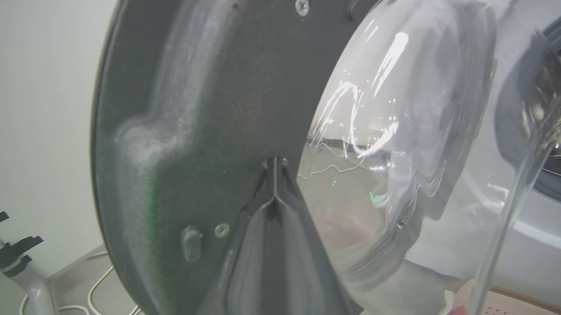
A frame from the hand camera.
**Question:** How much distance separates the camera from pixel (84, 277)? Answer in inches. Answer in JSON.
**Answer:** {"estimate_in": 25.3}

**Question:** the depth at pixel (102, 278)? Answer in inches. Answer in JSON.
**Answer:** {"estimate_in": 25.5}

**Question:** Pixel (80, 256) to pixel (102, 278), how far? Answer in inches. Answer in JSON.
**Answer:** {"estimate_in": 3.8}

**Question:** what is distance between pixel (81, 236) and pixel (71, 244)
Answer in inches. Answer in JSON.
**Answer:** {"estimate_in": 1.3}

